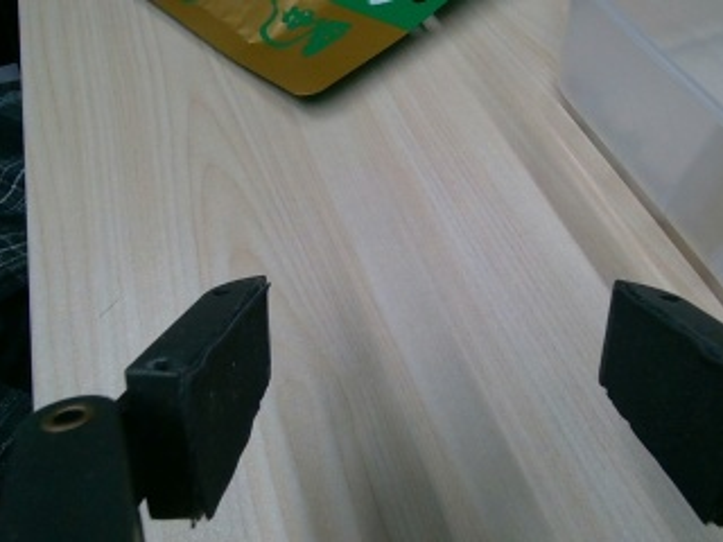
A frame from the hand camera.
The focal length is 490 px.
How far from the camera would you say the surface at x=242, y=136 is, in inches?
~7.9 in
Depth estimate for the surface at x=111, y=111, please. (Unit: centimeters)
~21.5 cm
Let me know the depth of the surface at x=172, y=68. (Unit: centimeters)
~22.7 cm
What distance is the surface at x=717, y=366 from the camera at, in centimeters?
~6.7 cm
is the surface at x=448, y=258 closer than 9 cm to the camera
nope
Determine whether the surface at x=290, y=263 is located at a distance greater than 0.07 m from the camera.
yep
